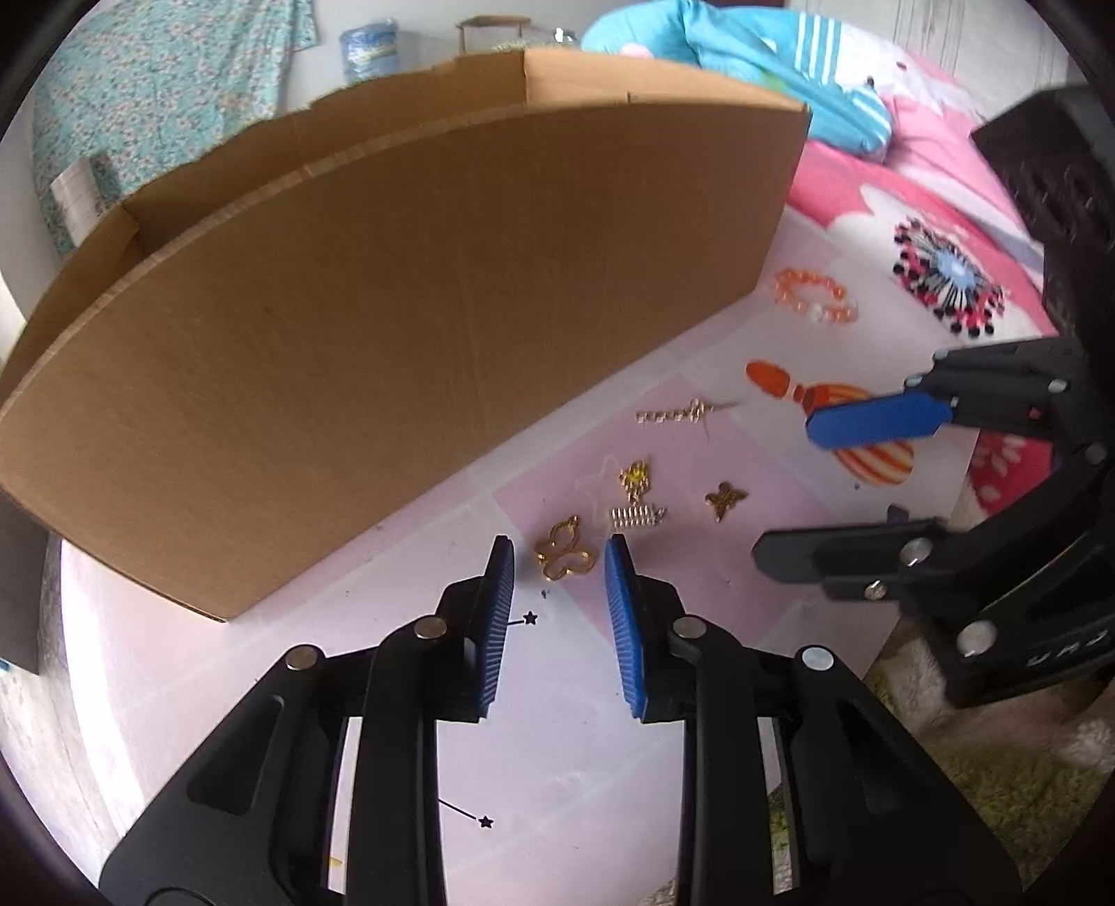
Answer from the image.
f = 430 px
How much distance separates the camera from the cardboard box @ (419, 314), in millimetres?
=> 88
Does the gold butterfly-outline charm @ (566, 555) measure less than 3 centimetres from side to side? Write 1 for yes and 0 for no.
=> 1
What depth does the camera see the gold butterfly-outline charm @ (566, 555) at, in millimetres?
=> 131
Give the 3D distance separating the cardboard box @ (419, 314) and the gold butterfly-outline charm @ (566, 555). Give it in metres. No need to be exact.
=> 0.08
